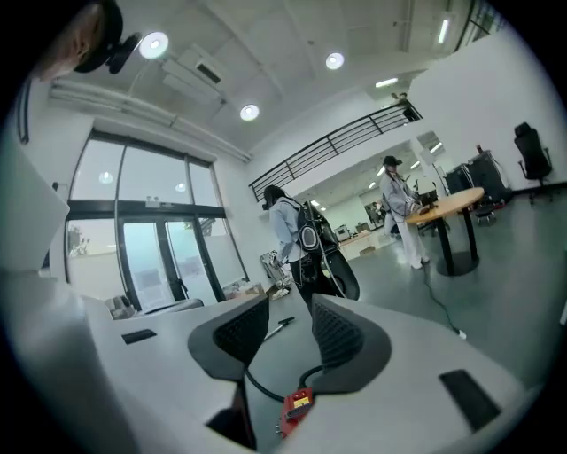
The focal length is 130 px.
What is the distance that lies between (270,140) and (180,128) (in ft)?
10.642

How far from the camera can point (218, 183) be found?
4.080 meters

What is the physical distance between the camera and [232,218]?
386.7 cm

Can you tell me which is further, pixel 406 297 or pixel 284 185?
pixel 284 185

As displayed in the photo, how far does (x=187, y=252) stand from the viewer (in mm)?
2620

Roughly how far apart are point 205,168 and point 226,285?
381.2 centimetres

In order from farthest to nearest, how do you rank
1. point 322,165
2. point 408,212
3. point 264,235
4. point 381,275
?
point 264,235
point 322,165
point 381,275
point 408,212

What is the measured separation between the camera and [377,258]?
2.762 metres

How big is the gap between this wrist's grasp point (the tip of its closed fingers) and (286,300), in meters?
3.043

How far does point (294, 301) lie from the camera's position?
255.7 cm

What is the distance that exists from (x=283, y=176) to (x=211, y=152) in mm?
2649

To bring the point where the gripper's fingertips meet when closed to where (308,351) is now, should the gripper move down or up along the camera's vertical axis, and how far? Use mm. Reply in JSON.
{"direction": "down", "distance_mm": 1154}

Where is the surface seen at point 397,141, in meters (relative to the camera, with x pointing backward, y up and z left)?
(-2.909, 2.626, -3.277)

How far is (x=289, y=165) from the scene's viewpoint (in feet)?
14.633

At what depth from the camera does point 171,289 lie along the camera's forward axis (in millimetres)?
2015

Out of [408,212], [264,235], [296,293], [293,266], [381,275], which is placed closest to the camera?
[293,266]

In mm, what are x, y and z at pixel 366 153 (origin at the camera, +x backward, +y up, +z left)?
(-3335, 2234, -2331)

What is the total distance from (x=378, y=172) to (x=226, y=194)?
5958 mm

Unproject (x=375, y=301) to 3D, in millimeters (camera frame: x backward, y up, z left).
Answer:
(-1347, -872, -1063)

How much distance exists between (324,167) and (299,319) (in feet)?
13.009

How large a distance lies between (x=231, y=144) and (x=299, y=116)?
2.743 m

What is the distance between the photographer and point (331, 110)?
3.744 m

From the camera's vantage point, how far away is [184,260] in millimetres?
2503

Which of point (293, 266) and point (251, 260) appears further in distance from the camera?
point (251, 260)

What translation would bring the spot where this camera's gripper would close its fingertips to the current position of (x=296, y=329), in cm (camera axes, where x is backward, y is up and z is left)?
(-143.5, -126.0, -12.9)

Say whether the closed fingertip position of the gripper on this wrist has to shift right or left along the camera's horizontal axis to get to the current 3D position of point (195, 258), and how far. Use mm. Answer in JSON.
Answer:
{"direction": "left", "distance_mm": 2109}

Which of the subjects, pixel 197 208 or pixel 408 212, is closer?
pixel 408 212
